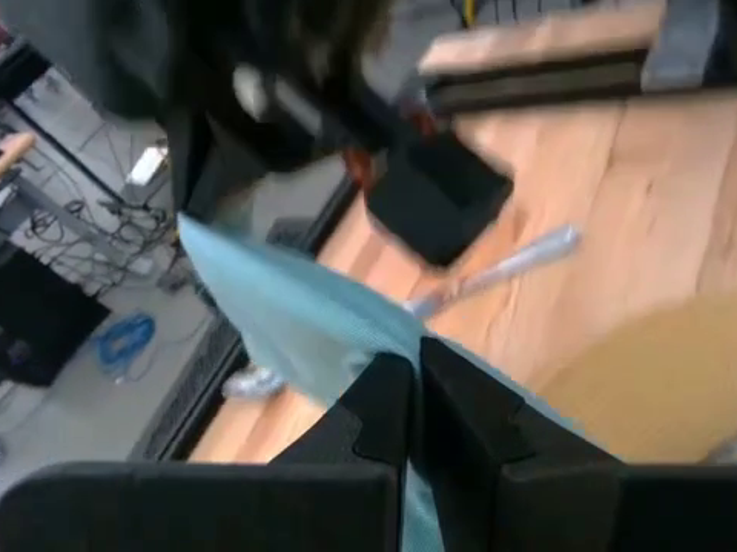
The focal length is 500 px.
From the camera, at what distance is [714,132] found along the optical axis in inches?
16.18

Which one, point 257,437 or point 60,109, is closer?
point 257,437

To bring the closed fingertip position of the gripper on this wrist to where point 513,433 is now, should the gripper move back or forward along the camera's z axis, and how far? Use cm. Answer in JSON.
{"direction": "back", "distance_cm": 4.4}

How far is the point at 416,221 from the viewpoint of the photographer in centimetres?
13.0

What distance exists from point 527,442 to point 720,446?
11.18 inches

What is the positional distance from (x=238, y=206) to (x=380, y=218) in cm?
7.8

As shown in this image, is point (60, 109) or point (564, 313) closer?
point (564, 313)

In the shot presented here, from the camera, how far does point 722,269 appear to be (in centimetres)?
33.8

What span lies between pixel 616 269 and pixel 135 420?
1.852 m

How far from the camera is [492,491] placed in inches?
2.39

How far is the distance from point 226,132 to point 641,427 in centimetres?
29.2

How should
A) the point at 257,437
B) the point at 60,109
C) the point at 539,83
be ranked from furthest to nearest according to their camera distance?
the point at 60,109, the point at 539,83, the point at 257,437

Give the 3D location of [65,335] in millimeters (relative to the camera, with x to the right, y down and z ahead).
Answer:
(-1391, 271, 2258)

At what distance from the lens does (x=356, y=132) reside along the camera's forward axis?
0.466 feet

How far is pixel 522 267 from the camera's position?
16.46 inches

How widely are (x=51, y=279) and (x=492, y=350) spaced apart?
235.3 centimetres

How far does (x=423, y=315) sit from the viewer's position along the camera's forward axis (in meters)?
0.437

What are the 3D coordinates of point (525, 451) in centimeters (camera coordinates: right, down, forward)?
(1.9, 2.2, 6.1)

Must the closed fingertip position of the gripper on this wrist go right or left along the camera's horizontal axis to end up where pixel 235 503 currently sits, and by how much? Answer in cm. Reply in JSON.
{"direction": "left", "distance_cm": 1.9}

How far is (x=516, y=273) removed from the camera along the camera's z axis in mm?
417

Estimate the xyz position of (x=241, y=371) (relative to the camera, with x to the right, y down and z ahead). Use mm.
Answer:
(-123, 94, 483)

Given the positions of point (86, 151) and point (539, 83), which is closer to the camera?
point (539, 83)

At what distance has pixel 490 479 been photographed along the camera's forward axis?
0.199 feet

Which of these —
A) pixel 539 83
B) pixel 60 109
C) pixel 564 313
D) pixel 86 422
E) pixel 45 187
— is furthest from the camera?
pixel 60 109

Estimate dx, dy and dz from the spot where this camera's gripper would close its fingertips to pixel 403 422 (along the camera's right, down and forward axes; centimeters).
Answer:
(-0.5, 0.0, -4.0)

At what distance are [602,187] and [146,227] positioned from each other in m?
2.591

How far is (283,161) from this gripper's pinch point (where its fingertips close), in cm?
7.7
